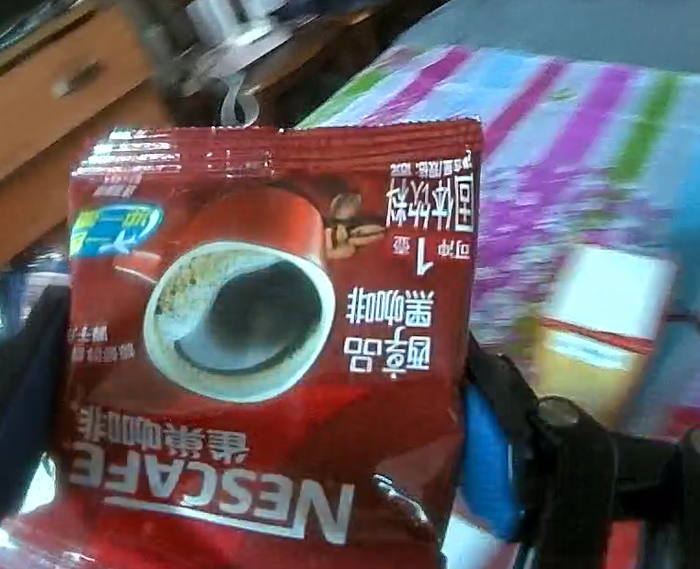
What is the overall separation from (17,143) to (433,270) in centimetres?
112.7

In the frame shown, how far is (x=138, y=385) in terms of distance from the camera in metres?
0.09

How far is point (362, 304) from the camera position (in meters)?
0.10

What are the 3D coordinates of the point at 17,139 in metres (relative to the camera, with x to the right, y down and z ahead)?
(-0.658, -0.270, 0.956)

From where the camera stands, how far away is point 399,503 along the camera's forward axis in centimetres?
8.9

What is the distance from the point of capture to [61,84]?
0.98 metres

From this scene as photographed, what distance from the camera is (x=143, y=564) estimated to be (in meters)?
0.09

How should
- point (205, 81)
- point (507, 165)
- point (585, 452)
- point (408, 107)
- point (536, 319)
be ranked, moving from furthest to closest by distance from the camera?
point (205, 81) → point (408, 107) → point (507, 165) → point (536, 319) → point (585, 452)

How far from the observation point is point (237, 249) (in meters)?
0.10

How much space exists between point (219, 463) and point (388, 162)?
0.196 feet

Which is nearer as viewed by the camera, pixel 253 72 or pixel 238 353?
pixel 238 353

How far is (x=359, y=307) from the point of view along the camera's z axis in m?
0.10

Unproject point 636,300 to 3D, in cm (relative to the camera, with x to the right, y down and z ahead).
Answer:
(18.5, 1.9, 33.2)

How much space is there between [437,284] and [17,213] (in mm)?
1206

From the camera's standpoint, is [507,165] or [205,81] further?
[205,81]

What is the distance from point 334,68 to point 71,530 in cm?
164.2

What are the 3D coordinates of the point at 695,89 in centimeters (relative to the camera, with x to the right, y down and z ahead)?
(49.6, -22.9, 64.9)

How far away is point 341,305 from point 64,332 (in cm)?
5.1

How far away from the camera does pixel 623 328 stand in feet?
1.06

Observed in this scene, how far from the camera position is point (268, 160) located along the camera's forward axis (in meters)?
0.10

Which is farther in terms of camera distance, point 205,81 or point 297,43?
point 297,43

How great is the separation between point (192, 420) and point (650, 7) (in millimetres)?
1070

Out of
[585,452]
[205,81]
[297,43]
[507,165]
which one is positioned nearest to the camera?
[585,452]
